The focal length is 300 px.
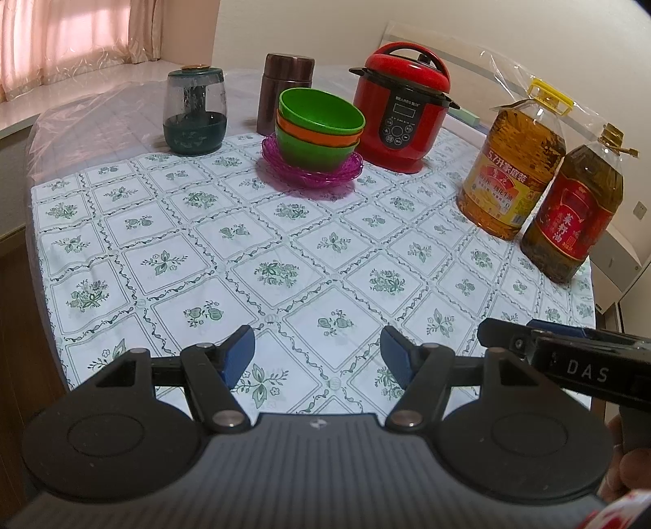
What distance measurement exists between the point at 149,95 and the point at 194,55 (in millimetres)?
600

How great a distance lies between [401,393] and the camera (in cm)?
26.3

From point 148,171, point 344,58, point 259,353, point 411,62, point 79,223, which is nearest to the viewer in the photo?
point 259,353

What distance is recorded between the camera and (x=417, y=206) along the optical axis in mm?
549

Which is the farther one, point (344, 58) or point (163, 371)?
point (344, 58)

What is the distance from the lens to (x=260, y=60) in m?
1.246

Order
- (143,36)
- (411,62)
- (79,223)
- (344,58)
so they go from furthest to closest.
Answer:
(344,58) → (143,36) → (411,62) → (79,223)

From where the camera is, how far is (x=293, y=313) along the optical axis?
308mm

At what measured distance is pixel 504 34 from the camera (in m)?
1.206

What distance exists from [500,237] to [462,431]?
63.7 cm

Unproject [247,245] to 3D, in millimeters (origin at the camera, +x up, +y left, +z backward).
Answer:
(15, 87, -370)

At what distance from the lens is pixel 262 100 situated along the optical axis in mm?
618

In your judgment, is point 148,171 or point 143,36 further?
point 143,36

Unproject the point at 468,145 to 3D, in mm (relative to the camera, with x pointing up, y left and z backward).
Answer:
(441, -595, -1032)

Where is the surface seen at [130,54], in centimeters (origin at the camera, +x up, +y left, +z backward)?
(119.2, 109.6, -122.2)

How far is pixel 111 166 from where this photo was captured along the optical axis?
0.430m

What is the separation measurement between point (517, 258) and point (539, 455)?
1.963 ft

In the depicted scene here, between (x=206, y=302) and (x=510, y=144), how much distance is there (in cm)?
58.2

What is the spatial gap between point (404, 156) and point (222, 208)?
1.378 feet

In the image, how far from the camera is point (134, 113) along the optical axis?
63.5 cm

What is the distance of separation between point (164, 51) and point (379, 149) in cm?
159.6

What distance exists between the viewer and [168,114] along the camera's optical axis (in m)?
0.465

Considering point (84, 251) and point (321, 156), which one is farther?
point (321, 156)
